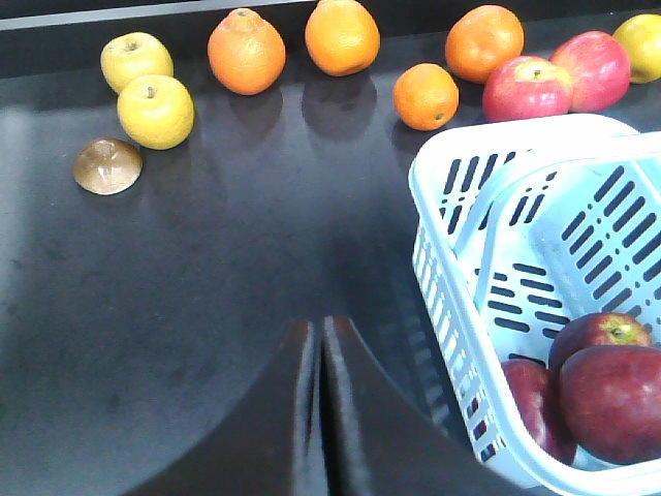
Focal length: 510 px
Q1. Farther one, pixel <199, 452> or pixel <514, 36>?
A1. Pixel <514, 36>

Q2. Checking: how far is pixel <194, 202> from pixel <253, 199>?
A2. 6.4cm

Q3. Measure pixel <439, 417> to pixel <453, 148>, straight line.
A3. 22.3cm

